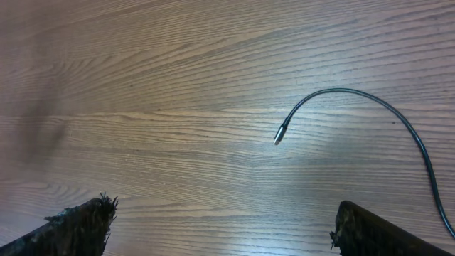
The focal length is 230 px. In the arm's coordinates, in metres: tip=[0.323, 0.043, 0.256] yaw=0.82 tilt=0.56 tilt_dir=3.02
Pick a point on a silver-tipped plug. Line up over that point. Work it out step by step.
Silver-tipped plug: pixel (281, 131)
Spot straight below the gripper: (287, 153)
Error right in the picture ≈ -0.008 m
Error up in the picture ≈ 0.034 m
Picture right, in the arm's axes = (cos(yaw), sin(yaw)) = (cos(0.82), sin(0.82)) = (0.682, 0.731)
Picture up, in the arm's axes = (-sin(yaw), cos(yaw)) = (-0.731, 0.682)
Move = error right × picture right + error up × picture up = -0.008 × (0.682, 0.731) + 0.034 × (-0.731, 0.682) = (-0.030, 0.017) m
Target = tip + move = (0.323, 0.043) + (-0.030, 0.017) = (0.293, 0.060) m
Length of the move = √((-0.030)² + 0.017²) = 0.034 m
Lined up already (within 0.02 m)? 0.034 ≥ 0.02, so no
